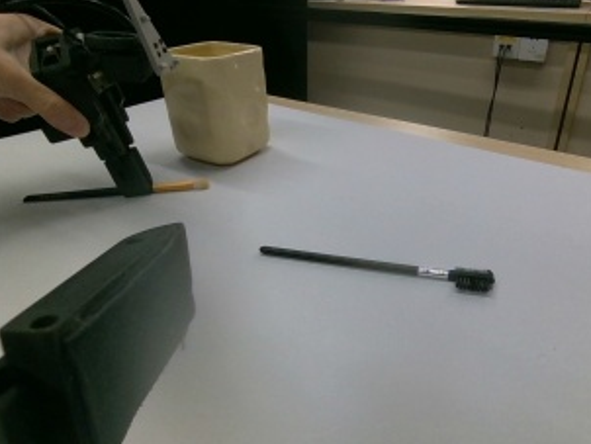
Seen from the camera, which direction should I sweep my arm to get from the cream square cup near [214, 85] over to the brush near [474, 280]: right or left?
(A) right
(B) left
A
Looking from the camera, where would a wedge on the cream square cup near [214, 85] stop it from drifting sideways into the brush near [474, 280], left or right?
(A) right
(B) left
A
